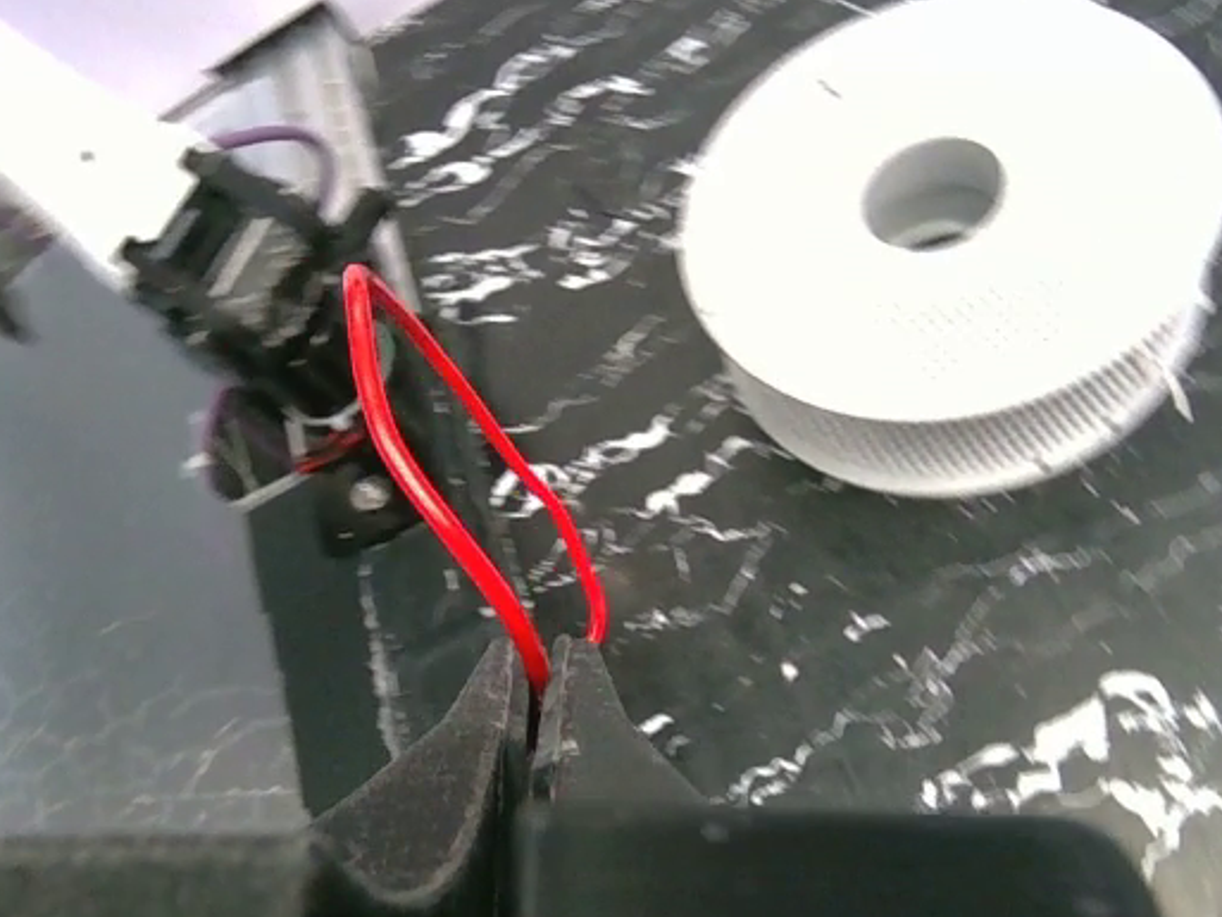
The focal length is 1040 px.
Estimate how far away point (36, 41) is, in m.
0.66
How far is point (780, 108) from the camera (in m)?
0.44
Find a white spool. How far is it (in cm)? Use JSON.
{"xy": [963, 194], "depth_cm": 42.6}
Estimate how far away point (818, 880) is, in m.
0.03
